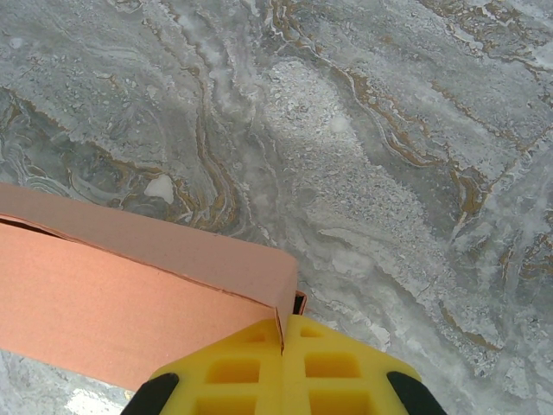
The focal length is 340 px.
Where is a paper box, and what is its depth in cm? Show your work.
Pixel: (112, 293)
Edges: (117, 385), (157, 220)
Apparent size = √((157 - 117)² + (385 - 220)²) = 170 px
True size ≈ 5.6 cm
Depth = focal length · true size / apparent size = 340 · 5.6 / 170 = 11.2 cm
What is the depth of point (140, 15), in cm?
26.3
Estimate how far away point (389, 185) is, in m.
0.215
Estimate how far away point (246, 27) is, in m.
0.252
